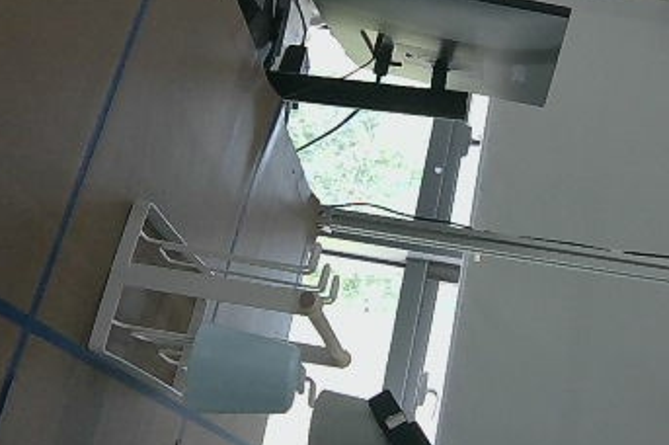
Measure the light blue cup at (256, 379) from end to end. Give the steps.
Real size ~ 9.5 cm
Opposite edges: (188, 362), (298, 390)
Apparent size = sqrt((298 - 188)**2 + (390 - 362)**2) = 114 px
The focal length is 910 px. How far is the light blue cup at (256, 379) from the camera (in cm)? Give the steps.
Distance = focal length * real size / apparent size = 910 * 9.5 / 114 = 75.8 cm
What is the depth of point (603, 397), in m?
2.461
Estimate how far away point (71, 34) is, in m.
0.630
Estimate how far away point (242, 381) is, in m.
0.727
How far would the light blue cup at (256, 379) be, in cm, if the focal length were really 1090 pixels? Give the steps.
Distance = focal length * real size / apparent size = 1090 * 9.5 / 114 = 90.8 cm
